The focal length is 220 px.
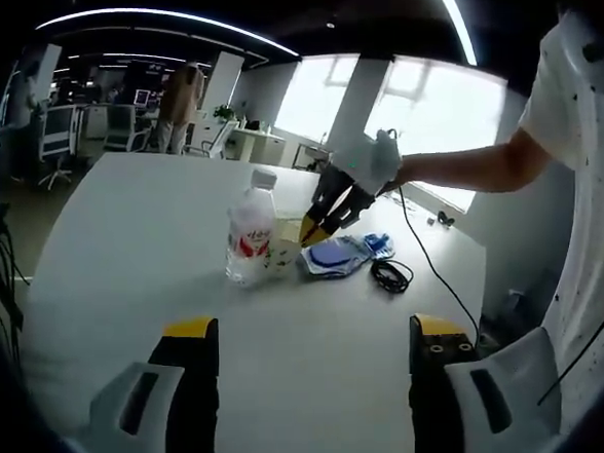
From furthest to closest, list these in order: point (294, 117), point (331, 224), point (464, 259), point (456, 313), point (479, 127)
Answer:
point (294, 117) > point (479, 127) > point (464, 259) > point (456, 313) > point (331, 224)

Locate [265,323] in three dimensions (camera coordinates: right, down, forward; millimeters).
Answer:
(-50, 129, 266)

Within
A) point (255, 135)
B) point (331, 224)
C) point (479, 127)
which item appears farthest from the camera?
point (255, 135)

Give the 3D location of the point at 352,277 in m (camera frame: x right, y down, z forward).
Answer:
(0.105, 0.107, 0.432)

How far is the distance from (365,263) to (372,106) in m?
2.947

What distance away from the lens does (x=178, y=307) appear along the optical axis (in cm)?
23.2

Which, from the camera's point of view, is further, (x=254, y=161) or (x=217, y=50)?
(x=217, y=50)

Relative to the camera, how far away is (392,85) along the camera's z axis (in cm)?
241.8

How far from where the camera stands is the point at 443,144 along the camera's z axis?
202.6 cm

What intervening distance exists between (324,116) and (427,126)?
6.050ft

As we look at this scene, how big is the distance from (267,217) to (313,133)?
3696 millimetres

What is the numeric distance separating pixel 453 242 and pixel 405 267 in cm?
77.4

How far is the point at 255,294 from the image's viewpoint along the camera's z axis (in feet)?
1.014

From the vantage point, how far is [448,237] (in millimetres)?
1114

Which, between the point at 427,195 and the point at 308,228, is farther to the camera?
the point at 427,195

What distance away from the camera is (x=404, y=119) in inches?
93.38

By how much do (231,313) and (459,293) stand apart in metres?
0.620

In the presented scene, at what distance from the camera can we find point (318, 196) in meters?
0.315

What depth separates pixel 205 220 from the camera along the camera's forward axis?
443 millimetres

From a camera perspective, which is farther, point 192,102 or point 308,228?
point 192,102

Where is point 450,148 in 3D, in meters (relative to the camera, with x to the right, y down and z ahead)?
(1.714, -0.914, 1.962)

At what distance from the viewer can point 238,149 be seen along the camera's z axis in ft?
13.096

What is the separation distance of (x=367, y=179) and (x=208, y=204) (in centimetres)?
41.4
